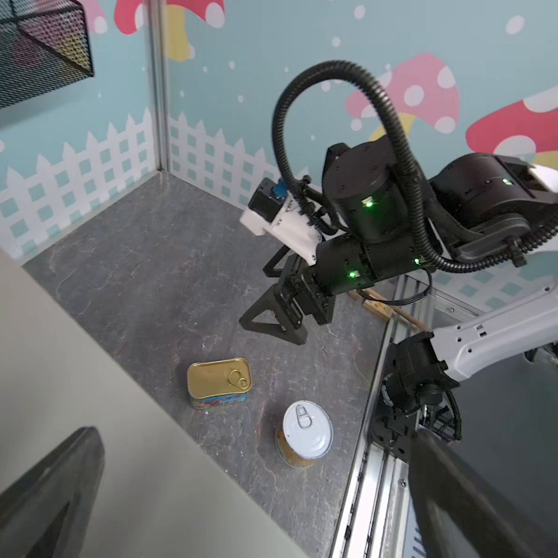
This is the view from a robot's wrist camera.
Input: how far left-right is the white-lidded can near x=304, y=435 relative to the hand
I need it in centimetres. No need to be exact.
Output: Maybe 8 cm right.
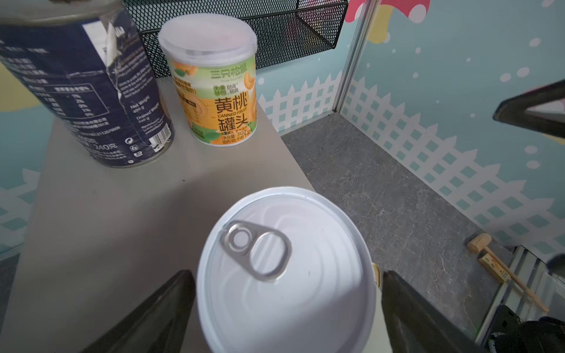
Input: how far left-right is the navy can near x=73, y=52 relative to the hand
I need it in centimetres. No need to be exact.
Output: Maybe 12 cm left.
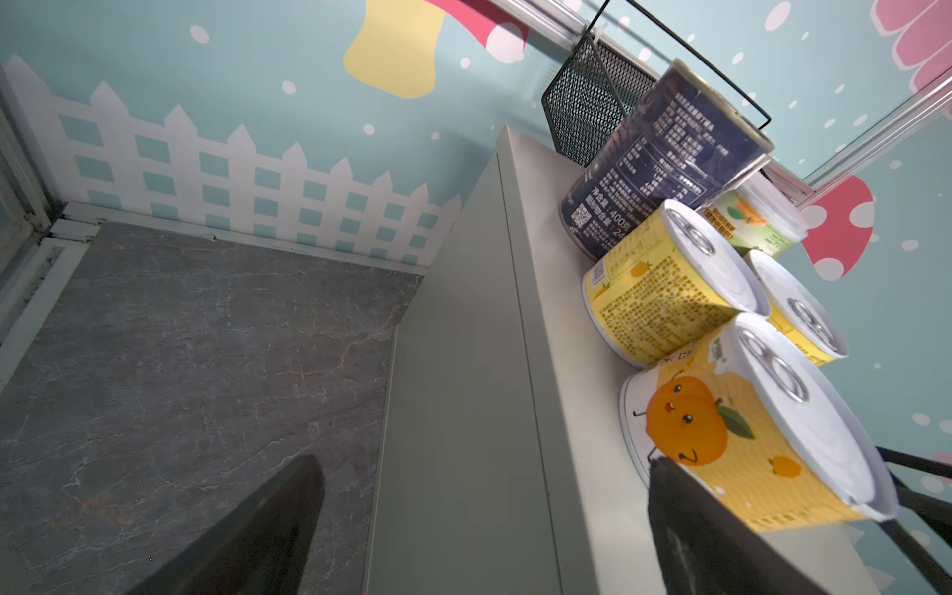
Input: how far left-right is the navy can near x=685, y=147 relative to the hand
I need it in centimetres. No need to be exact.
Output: Maybe 11 cm right.
